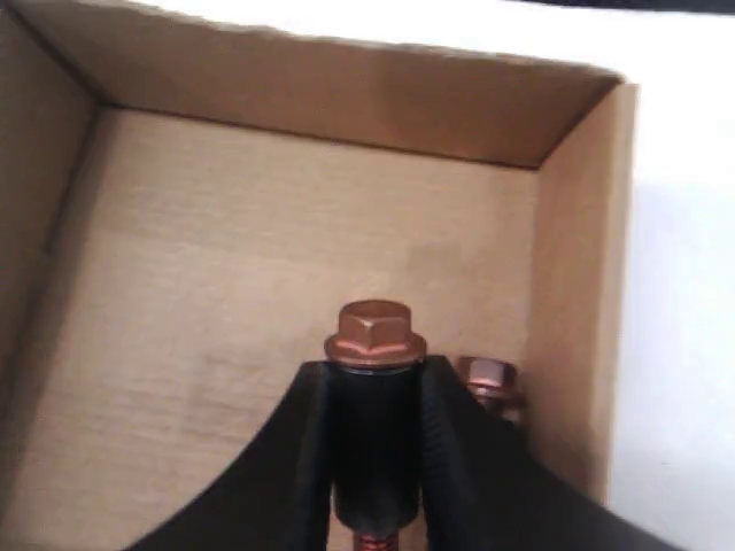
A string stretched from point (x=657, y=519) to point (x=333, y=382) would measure ten centimetres.
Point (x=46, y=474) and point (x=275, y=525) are eleven centimetres apart.
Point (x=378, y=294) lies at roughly seventeen centimetres from the camera.
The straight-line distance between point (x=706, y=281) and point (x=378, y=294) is ten centimetres.
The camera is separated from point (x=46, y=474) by fifteen centimetres.
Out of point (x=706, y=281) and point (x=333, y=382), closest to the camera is point (x=333, y=382).
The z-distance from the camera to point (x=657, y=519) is fifteen centimetres.
